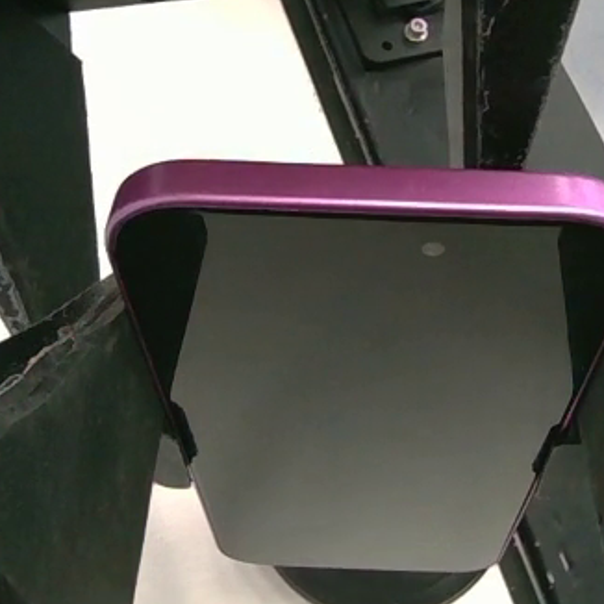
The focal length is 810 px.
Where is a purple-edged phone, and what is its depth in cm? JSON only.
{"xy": [375, 306], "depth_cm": 11.1}
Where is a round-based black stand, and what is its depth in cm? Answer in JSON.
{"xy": [369, 588], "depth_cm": 33.1}
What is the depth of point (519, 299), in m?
0.11
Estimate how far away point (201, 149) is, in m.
0.41
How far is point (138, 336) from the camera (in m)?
0.12
